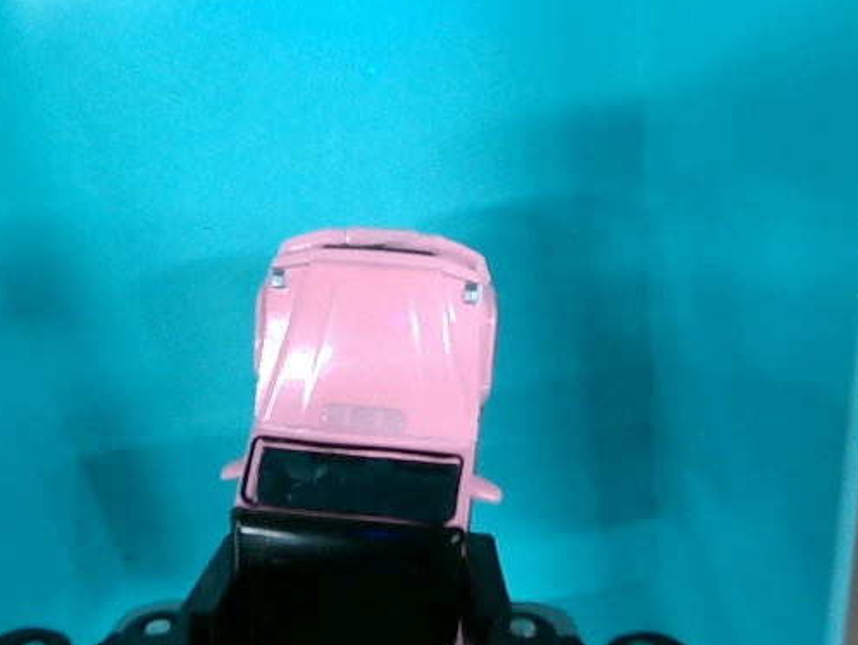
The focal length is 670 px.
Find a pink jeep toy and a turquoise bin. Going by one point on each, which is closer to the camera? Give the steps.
Pink jeep toy: at (376, 318), depth ≈ 13.8 cm
Turquoise bin: at (648, 106), depth ≈ 20.1 cm
Depths: 13.8 < 20.1
Closer to the camera: pink jeep toy
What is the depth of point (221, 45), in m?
0.196
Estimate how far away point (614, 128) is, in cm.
20.6
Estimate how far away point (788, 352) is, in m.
0.158
